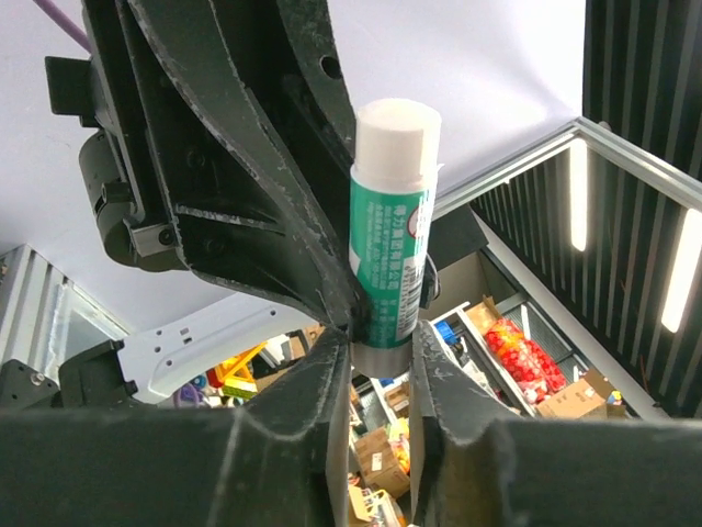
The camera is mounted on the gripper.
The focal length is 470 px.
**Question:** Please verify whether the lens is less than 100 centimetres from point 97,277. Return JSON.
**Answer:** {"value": true}

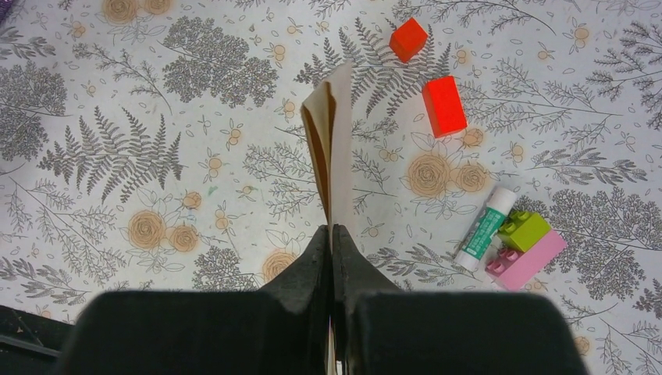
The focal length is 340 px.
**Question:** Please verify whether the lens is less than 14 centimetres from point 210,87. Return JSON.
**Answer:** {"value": false}

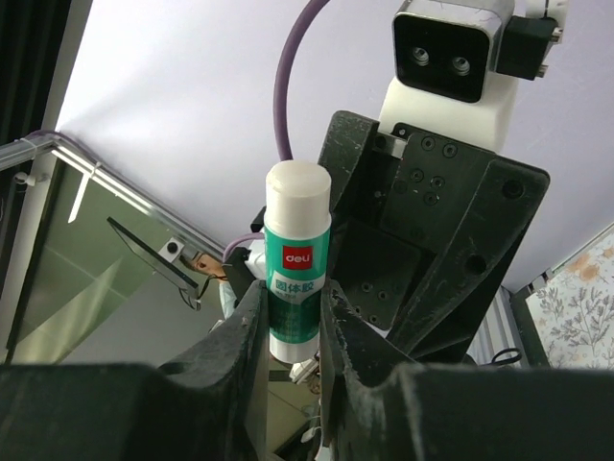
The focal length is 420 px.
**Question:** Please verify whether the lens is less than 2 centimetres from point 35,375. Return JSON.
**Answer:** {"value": false}

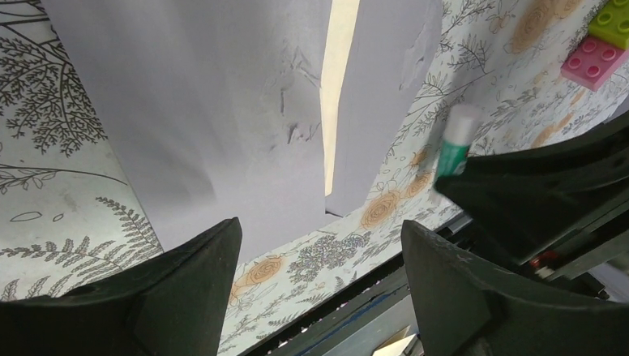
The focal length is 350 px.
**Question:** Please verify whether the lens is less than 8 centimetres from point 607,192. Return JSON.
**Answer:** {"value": false}

